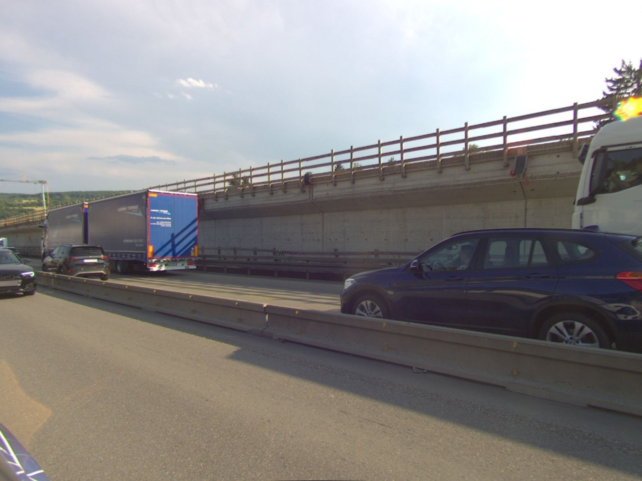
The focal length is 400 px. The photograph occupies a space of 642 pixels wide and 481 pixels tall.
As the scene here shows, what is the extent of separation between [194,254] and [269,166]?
6336 mm

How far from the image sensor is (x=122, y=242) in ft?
65.4

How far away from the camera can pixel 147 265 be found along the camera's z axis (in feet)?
59.4

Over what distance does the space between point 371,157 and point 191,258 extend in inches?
385

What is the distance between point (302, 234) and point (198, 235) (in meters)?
5.70

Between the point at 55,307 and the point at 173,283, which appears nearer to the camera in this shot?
the point at 55,307

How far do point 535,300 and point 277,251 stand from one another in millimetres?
19817

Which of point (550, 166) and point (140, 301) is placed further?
point (550, 166)

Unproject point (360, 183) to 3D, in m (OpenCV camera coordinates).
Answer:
(1.83, -2.54, 18.34)

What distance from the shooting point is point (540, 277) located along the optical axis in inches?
179

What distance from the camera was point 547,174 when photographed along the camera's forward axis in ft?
43.8

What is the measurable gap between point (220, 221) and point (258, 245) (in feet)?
13.8

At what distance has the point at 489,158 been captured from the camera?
14.6 meters

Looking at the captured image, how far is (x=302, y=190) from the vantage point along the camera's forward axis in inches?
816

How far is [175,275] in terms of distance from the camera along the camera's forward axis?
2114cm

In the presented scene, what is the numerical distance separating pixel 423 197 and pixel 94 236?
18.2 metres

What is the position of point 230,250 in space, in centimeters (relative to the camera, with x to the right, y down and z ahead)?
(-548, 60, 2429)

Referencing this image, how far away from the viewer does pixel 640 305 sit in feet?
13.2

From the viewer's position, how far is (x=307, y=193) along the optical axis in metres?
20.6

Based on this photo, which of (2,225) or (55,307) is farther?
(2,225)

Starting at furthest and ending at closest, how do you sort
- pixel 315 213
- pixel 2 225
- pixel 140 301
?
pixel 2 225 > pixel 315 213 > pixel 140 301

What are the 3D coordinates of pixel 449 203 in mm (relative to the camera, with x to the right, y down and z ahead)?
(5316, -1476, 16558)

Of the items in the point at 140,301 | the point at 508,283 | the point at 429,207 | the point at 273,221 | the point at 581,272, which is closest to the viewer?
the point at 581,272
